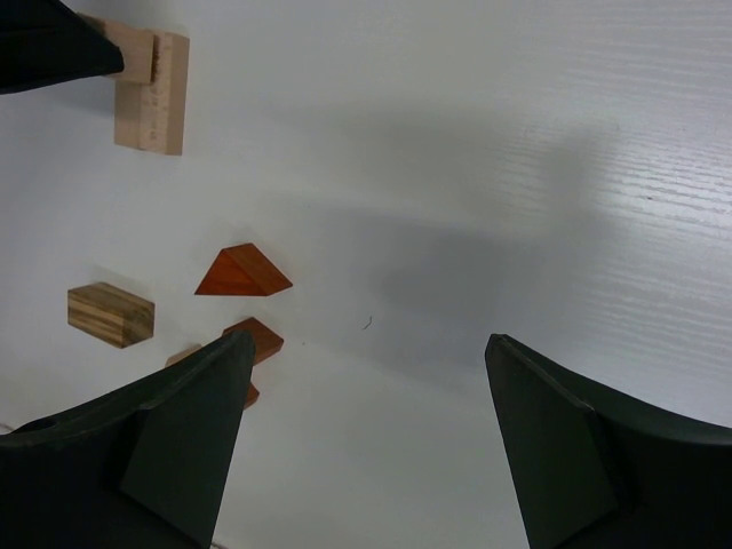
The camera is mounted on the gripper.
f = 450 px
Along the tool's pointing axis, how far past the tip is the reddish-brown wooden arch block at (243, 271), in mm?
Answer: approximately 100 mm
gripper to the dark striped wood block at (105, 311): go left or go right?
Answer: left
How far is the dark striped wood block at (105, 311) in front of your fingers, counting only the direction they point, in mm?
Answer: approximately 118 mm
